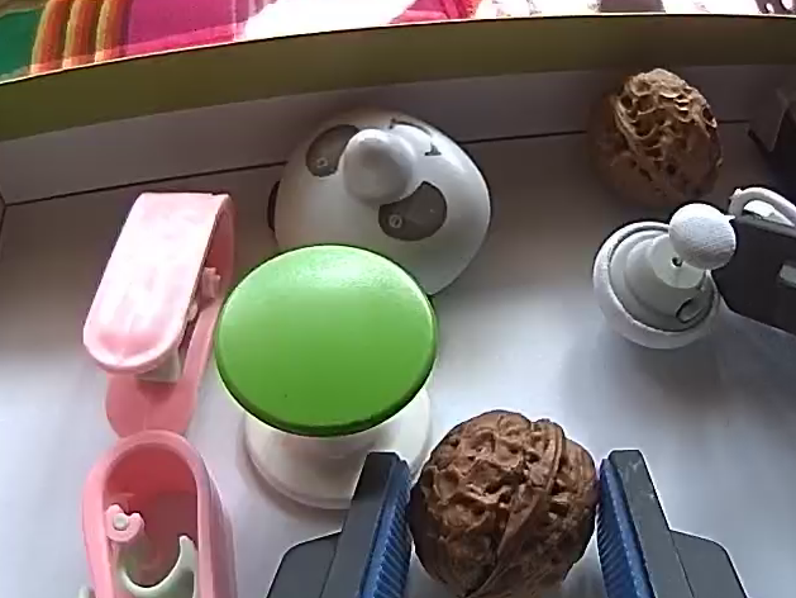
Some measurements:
1. In the real world, how wide is the green-topped knob in cm? A rough figure will do.
3
2. is the large walnut at pixel [504, 504] over 3.7 cm wide
True or false?
False.
3. Camera-to-green-topped knob range in cm? A rough figure will do.
11
